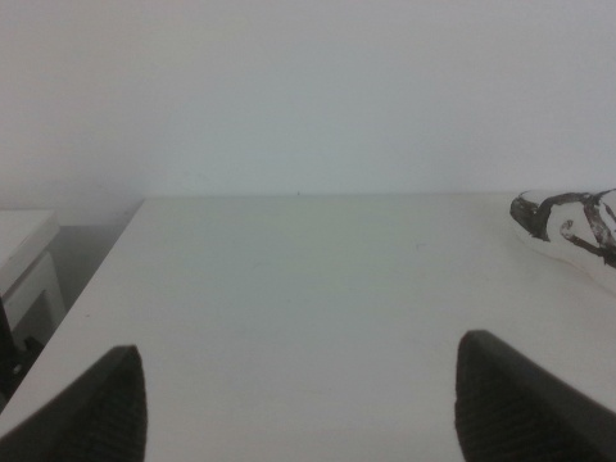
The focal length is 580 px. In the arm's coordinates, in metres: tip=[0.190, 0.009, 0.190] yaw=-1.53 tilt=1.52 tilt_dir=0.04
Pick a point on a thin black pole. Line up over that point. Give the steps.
Thin black pole: at (10, 367)
Spot straight below the gripper: below the image
Gap right in the image ≈ -0.235 m
Gap up in the image ≈ 0.300 m
Image right, in the arm's axes = (cos(yaw), sin(yaw)) = (cos(-1.53), sin(-1.53)) = (0.041, -0.999)
Image up, in the arm's axes = (-sin(yaw), cos(yaw)) = (0.999, 0.041)
Move = gap right · image right + gap up · image up = -0.235 · (0.041, -0.999) + 0.300 · (0.999, 0.041) = (0.290, 0.247) m
Target = tip + move = (0.190, 0.009) + (0.290, 0.247) = (0.480, 0.256) m
Distance to move = √(0.290² + 0.247²) = 0.381 m
Lined up already (within 0.02 m)? 0.381 ≥ 0.02, so no
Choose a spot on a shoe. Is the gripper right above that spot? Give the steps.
Shoe: at (601, 230)
Spot straight below the gripper: below the image
Gap right in the image ≈ 0.236 m
Gap up in the image ≈ 0.305 m
Image right, in the arm's axes = (cos(yaw), sin(yaw)) = (cos(-1.53), sin(-1.53)) = (0.041, -0.999)
Image up, in the arm's axes = (-sin(yaw), cos(yaw)) = (0.999, 0.041)
Move = gap right · image right + gap up · image up = 0.236 · (0.041, -0.999) + 0.305 · (0.999, 0.041) = (0.314, -0.223) m
Target = tip + move = (0.190, 0.009) + (0.314, -0.223) = (0.504, -0.214) m
Distance to move = √(0.314² + (-0.223)²) = 0.385 m
Lined up (within 0.02 m)? 0.385 ≥ 0.02, so no
